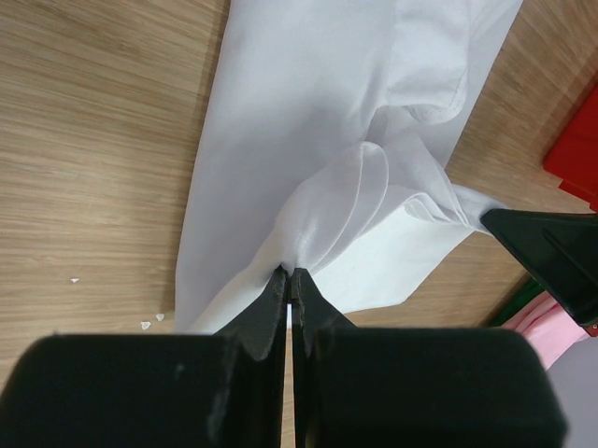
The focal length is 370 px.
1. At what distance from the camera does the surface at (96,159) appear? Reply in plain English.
Around 0.173 m.
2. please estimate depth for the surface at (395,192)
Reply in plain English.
About 0.203 m from the camera.
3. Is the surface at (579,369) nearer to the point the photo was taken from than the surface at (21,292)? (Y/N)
N
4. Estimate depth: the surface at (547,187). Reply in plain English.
The surface at (547,187) sits about 0.443 m away.
